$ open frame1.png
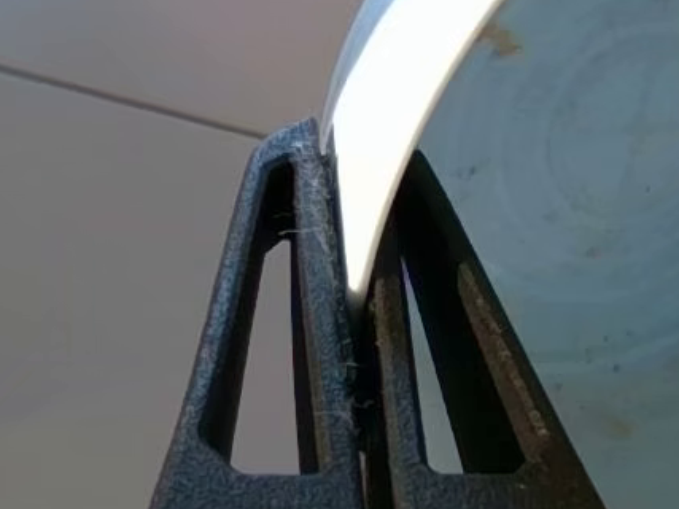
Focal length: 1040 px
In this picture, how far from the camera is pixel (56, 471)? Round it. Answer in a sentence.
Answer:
The distance between the lens and pixel (56, 471) is 32 centimetres.
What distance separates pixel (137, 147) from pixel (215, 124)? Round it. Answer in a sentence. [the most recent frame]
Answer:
The direct distance between pixel (137, 147) and pixel (215, 124) works out to 5 centimetres.
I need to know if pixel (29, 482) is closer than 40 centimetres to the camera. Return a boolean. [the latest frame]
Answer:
True
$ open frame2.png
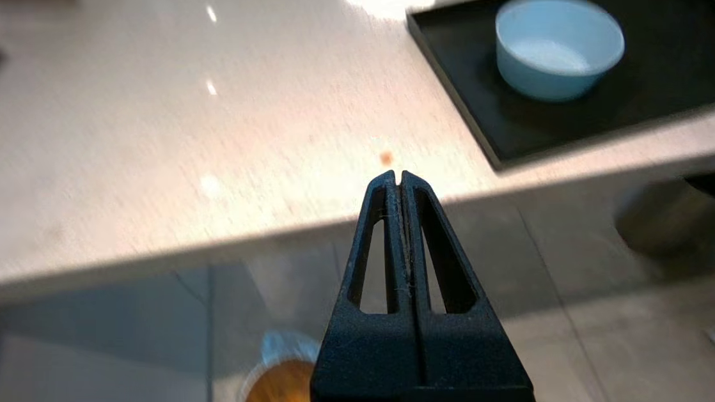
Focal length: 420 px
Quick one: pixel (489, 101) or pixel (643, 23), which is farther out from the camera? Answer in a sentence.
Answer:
Of pixel (643, 23) and pixel (489, 101), the one with the larger depth is pixel (643, 23).
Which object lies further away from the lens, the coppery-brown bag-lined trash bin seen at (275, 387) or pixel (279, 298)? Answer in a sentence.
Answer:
Between pixel (279, 298) and the coppery-brown bag-lined trash bin seen at (275, 387), the one that lies farther from the camera is pixel (279, 298).
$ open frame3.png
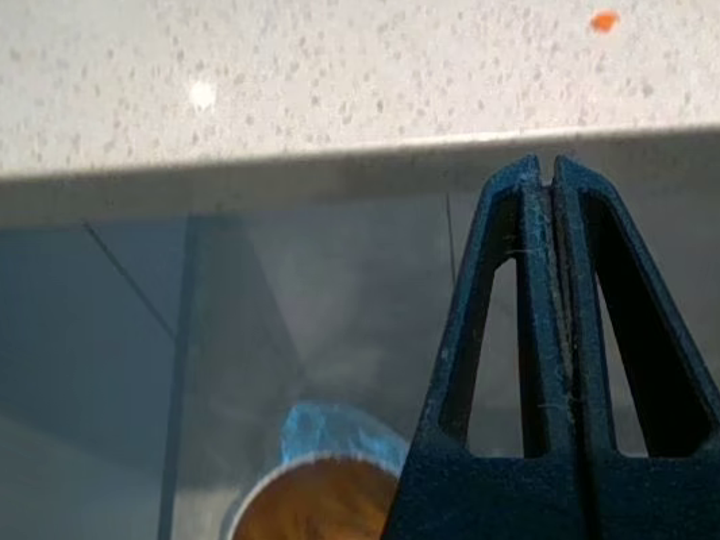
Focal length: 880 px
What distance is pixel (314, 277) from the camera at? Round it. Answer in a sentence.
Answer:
The distance between the lens and pixel (314, 277) is 125 centimetres.
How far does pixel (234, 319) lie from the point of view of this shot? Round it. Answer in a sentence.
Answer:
Measured from the camera, pixel (234, 319) is 123 centimetres away.
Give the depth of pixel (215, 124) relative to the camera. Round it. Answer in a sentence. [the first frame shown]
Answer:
From the look of it, pixel (215, 124) is 46 centimetres from the camera.
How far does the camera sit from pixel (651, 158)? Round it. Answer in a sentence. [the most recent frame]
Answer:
In camera coordinates, pixel (651, 158) has a depth of 35 centimetres.
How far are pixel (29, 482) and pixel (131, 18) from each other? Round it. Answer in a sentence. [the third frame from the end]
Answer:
The real-world distance between pixel (29, 482) and pixel (131, 18) is approximately 24 centimetres.
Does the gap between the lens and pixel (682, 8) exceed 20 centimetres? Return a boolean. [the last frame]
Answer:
True
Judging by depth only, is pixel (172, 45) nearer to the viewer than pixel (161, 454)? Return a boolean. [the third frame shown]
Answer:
True
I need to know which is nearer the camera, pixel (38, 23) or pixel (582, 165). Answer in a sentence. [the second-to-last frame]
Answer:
For pixel (38, 23) versus pixel (582, 165), closer to the camera is pixel (582, 165).
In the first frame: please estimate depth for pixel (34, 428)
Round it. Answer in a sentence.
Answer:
Along the camera's viewing axis, pixel (34, 428) is 32 centimetres out.
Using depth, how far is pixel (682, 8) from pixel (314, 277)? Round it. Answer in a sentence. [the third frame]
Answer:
Pixel (682, 8) and pixel (314, 277) are 92 centimetres apart.
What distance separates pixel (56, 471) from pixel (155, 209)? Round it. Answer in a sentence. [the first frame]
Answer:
From pixel (56, 471) to pixel (155, 209) it is 12 centimetres.
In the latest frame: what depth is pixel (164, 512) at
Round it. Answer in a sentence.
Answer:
The depth at pixel (164, 512) is 111 centimetres.
